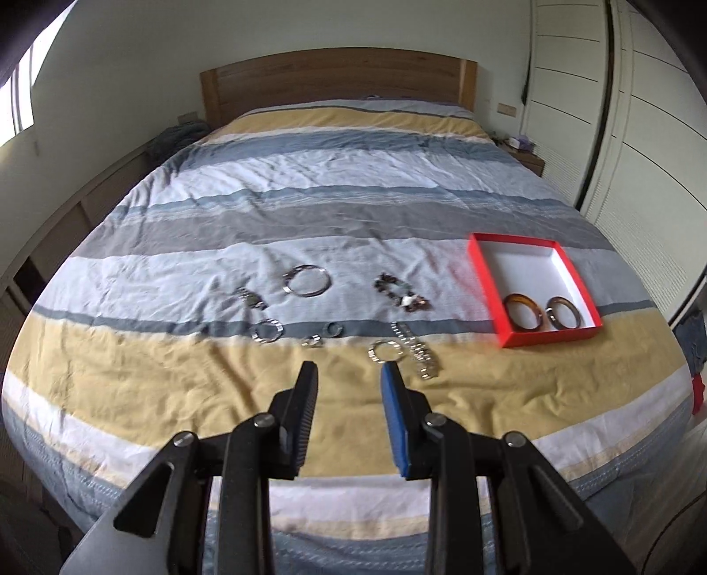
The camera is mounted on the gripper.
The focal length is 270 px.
What's the camera depth reading for the striped bedspread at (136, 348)? I need it in mm. Number only. -> 314
Measured side to side, is the jewelry at (295, 270) larger than 40 mm? (yes/no) -> yes
Could you figure out which of the wooden headboard and the red box is farther away? -> wooden headboard
